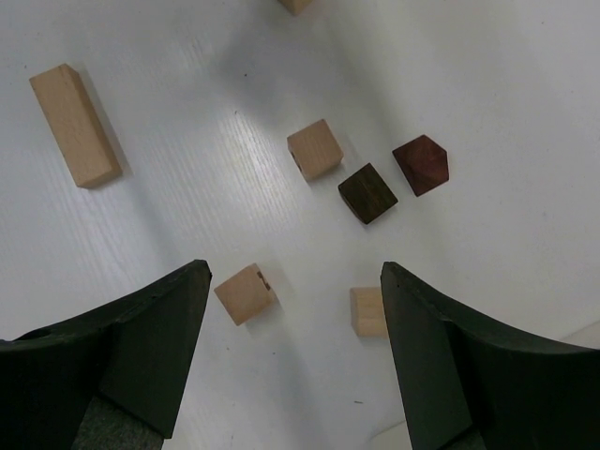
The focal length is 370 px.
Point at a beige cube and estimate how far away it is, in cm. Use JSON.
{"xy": [369, 323], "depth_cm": 24.9}
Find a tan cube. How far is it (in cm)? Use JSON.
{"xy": [317, 154], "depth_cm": 25.5}
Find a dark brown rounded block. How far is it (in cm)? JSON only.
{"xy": [422, 158], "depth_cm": 27.1}
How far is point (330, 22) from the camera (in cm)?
28.9
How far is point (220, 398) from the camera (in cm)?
27.4
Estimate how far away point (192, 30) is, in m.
0.29
